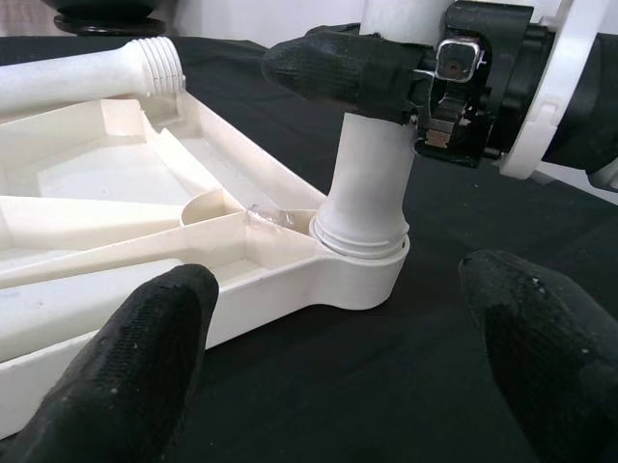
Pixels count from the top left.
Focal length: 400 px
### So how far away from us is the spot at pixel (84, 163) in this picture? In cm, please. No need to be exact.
30 cm

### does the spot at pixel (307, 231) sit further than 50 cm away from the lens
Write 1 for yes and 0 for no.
0

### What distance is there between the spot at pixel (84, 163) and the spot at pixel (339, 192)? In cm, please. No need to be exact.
22 cm

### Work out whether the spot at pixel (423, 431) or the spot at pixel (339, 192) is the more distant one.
the spot at pixel (339, 192)

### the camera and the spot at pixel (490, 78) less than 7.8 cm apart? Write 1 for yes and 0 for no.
0

